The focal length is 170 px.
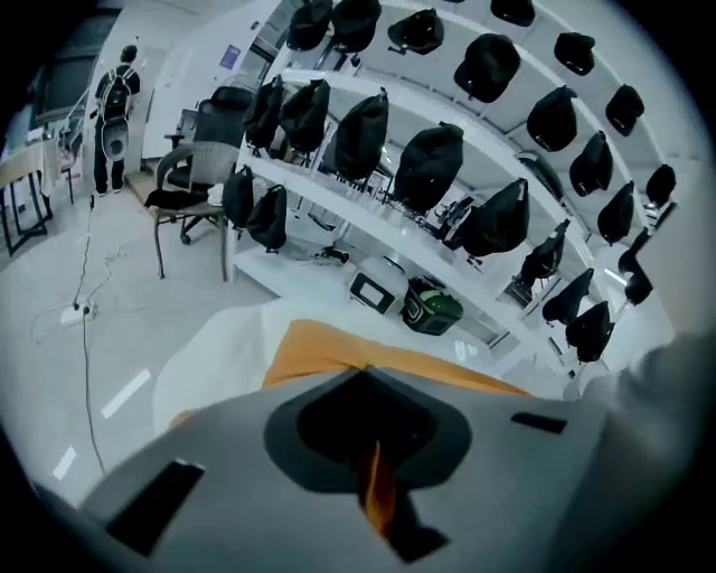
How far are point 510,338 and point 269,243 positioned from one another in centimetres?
174.3

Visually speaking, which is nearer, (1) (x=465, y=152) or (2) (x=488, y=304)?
(1) (x=465, y=152)

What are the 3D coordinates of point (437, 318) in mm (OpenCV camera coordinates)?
(433, 183, 866)

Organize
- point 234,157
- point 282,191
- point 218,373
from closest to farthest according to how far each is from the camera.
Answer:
point 218,373, point 282,191, point 234,157

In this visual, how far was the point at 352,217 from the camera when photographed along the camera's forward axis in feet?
1.69

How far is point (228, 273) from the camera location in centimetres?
79.3

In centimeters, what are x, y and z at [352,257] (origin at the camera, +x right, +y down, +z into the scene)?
(-4.3, -19.7, 121.3)

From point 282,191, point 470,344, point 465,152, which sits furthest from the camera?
point 470,344

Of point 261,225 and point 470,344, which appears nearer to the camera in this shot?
point 261,225

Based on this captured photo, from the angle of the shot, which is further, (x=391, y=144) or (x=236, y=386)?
(x=391, y=144)

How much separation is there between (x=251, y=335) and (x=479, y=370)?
125.4 cm

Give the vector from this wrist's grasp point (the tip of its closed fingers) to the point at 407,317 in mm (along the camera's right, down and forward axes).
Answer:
(276, 135, 841)

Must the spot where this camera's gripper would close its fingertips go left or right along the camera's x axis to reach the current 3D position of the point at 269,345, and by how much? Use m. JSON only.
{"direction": "left", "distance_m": 0.285}

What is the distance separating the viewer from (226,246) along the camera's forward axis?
0.72 meters

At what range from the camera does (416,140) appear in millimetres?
312

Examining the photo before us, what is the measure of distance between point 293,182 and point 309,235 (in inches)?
15.87

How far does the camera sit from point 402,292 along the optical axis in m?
0.81

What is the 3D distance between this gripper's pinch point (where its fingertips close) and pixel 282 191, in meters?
0.61

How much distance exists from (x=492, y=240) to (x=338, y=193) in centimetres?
48.7

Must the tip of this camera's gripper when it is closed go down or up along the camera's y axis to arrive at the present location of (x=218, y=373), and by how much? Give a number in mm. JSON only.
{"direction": "down", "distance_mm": 179}

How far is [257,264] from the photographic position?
0.79m

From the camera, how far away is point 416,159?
1.081 feet

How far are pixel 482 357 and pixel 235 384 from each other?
144.0cm

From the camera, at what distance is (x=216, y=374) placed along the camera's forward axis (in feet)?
1.09

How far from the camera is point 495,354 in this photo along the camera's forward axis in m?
1.13

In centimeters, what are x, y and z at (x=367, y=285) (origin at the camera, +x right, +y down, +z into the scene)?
(4.4, 0.5, 85.5)

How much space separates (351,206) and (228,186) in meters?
0.47
